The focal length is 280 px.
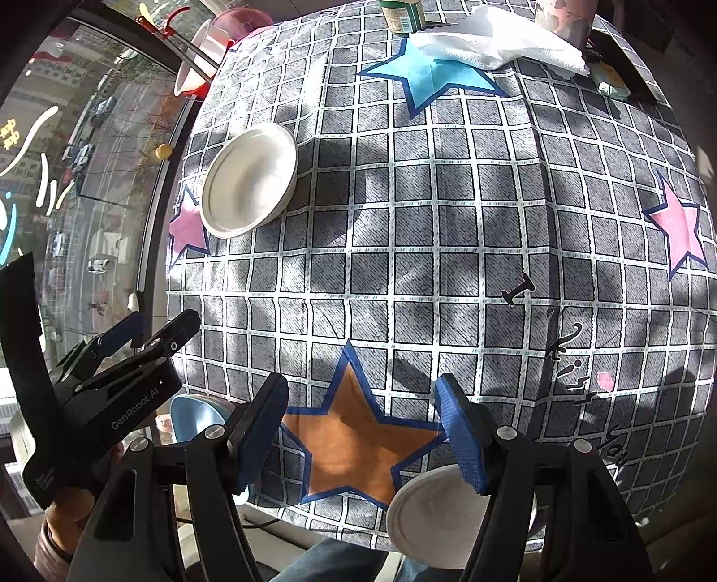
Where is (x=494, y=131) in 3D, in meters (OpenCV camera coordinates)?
(0.124, -0.159, 0.195)

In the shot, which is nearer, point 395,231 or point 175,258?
point 395,231

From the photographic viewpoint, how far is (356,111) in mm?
237

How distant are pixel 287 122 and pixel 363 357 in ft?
0.916

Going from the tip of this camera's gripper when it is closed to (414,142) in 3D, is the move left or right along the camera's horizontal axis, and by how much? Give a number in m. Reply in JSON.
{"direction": "right", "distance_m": 0.049}

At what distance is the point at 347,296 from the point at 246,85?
0.370 metres

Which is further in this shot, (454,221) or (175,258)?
(175,258)

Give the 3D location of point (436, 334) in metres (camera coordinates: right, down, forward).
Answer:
(0.062, 0.025, 0.217)

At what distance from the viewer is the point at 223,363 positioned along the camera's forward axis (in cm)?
28.9

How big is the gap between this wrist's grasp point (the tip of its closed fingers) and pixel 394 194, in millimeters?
167

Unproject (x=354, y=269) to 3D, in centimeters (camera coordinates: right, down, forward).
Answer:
(-0.5, -3.0, 23.8)

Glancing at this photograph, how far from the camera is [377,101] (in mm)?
230

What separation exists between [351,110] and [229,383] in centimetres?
33.2

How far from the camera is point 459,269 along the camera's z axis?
0.211 meters

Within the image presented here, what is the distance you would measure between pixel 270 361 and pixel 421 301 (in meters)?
0.160

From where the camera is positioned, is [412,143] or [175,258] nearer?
[412,143]

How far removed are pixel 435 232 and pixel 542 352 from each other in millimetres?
135

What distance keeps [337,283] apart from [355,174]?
104mm

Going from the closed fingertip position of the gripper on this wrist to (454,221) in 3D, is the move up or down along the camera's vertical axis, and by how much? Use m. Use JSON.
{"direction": "up", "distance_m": 0.105}

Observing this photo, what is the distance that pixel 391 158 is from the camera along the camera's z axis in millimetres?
226

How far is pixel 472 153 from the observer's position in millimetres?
203

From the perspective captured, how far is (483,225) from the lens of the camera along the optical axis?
20.3 cm

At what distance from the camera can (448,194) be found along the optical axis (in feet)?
0.694

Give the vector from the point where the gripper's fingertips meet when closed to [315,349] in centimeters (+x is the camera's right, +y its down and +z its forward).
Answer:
(-4.2, 0.6, 12.1)

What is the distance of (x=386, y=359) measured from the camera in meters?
0.230
